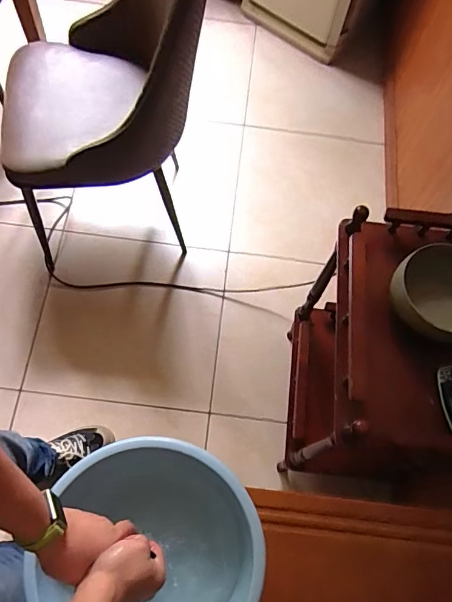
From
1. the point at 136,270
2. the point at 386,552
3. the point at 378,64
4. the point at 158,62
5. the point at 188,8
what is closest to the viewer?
the point at 386,552

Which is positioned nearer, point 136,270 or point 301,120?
point 136,270

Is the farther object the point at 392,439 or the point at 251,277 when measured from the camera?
the point at 251,277

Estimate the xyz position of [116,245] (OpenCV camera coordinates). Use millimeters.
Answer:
(-377, -176, 1508)

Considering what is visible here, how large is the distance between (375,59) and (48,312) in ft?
5.046

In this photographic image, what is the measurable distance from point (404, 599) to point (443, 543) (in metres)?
0.114

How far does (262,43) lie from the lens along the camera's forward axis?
1.828 meters

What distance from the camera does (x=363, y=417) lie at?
0.705 meters

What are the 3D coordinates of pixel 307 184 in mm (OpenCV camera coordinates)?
(284, -390, 1612)

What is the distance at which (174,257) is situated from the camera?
4.826 feet

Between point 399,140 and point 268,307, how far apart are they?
740 millimetres

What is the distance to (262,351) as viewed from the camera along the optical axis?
135.7 cm

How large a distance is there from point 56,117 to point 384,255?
0.883 metres

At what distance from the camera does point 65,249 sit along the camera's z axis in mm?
1477

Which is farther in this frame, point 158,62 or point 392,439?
point 158,62

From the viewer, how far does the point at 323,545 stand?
2.106 ft

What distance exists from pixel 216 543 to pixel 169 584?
0.088 metres

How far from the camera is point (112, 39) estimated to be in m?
1.216

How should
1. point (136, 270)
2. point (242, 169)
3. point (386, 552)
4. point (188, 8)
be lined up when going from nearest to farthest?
point (386, 552), point (188, 8), point (136, 270), point (242, 169)

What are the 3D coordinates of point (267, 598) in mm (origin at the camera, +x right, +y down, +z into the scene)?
(65, 465, 598)

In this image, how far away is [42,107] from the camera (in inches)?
47.11

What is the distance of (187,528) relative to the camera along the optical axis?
0.595 meters

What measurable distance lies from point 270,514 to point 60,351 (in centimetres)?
91.9
